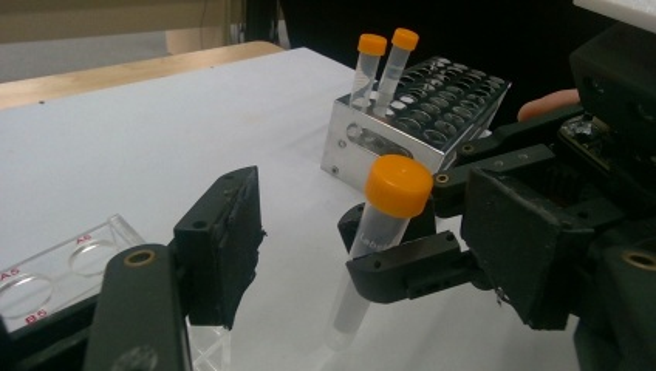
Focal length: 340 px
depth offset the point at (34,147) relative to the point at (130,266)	21.3cm
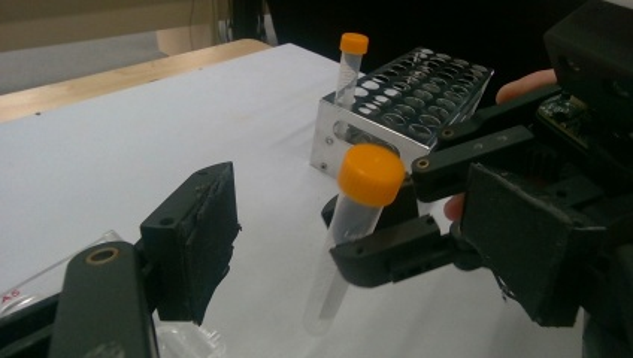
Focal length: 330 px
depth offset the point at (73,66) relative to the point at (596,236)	177.0cm
